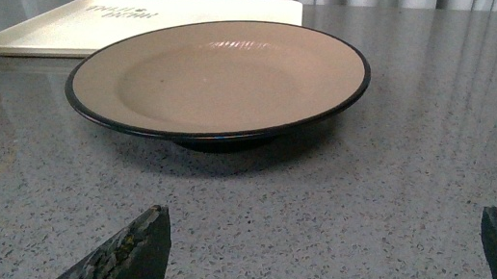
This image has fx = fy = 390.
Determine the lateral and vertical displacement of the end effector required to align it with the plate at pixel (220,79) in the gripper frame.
Left: 0.069 m, down: 0.064 m
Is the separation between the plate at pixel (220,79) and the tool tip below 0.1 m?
No
